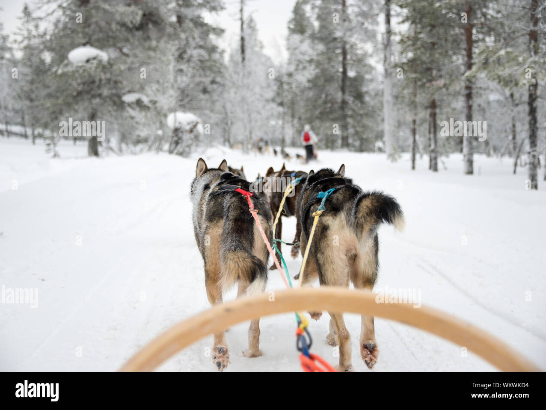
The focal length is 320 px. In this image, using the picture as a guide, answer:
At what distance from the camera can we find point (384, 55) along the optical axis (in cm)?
2191

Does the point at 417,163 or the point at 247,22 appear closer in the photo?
the point at 417,163

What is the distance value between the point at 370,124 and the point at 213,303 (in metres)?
30.5

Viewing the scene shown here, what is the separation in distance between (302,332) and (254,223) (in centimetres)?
219

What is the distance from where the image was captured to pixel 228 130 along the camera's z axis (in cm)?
4039

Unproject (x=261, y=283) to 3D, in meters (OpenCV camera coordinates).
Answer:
(-0.10, 0.65, 2.64)

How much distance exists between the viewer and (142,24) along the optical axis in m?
19.5

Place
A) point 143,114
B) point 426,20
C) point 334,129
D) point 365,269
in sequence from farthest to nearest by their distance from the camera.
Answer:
point 334,129
point 143,114
point 426,20
point 365,269

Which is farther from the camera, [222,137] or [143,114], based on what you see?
[222,137]

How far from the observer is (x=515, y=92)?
19.1m

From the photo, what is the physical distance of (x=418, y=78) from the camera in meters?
15.5

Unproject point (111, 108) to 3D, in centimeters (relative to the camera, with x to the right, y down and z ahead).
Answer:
(-916, -544, 1815)

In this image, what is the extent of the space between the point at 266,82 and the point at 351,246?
120 ft

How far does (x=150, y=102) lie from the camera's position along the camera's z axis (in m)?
19.7

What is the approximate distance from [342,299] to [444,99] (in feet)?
59.2

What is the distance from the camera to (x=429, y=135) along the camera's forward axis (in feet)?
56.3

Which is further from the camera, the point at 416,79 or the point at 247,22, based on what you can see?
the point at 247,22

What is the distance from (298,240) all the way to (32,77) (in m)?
25.9

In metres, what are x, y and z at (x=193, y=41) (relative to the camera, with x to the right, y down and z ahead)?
(-5.87, -11.97, 23.59)

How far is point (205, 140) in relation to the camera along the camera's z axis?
23.0m

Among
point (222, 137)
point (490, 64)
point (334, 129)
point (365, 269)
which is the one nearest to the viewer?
point (365, 269)

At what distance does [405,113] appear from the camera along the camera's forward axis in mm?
17475

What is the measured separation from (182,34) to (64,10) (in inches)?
250
